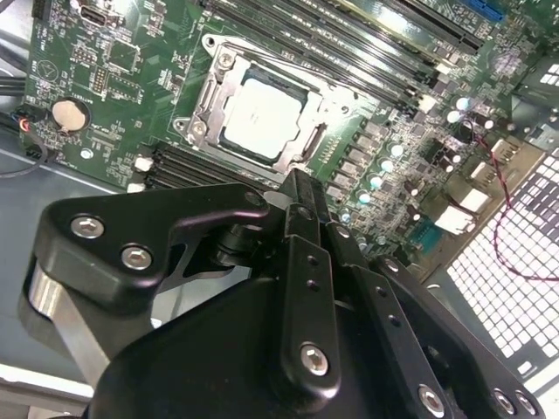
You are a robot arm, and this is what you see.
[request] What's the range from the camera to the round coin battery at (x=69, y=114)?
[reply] It's about 22.2 cm away.
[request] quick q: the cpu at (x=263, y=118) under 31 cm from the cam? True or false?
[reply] true
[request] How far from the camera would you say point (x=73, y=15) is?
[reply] Roughly 20.0 cm from the viewpoint.
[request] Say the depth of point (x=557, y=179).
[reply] Around 20.0 cm.
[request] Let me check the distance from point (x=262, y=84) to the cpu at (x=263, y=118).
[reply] Estimated: 2.1 cm.
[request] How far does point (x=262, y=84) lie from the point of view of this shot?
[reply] Maybe 21.4 cm.
